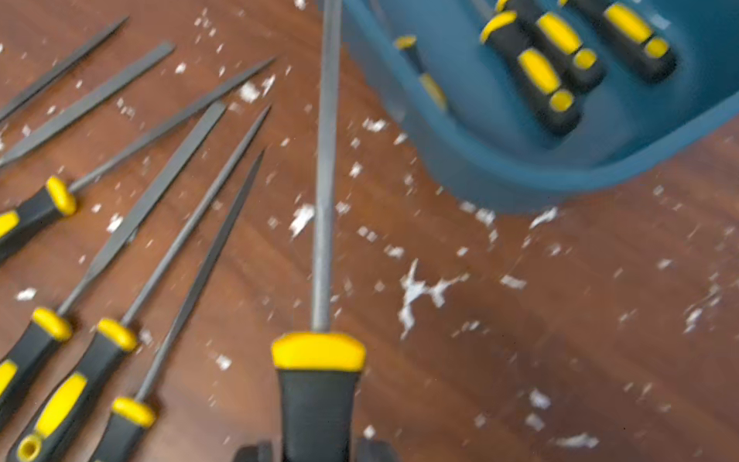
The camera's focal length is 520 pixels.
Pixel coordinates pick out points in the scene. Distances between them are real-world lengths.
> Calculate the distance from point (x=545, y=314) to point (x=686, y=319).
5.7 cm
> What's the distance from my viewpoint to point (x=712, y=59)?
26.0 cm
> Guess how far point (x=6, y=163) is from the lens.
23.3 cm
